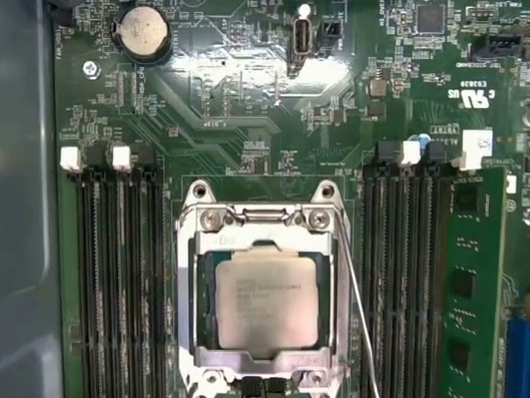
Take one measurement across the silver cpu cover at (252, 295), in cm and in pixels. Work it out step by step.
Physical size ≈ 7.6 cm
Edges: (177, 295), (350, 295)
Size in the image = 350 - 177 = 173 px
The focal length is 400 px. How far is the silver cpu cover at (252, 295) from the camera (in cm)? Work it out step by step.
Depth = focal length · physical size / size in the image = 400 · 7.6 / 173 = 17.6 cm
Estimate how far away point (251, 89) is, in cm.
17.1
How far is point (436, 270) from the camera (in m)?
0.173
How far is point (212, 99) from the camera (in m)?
0.171
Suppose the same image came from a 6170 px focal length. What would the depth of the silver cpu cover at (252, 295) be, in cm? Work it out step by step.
Depth = focal length · physical size / size in the image = 6170 · 7.6 / 173 = 271.1 cm
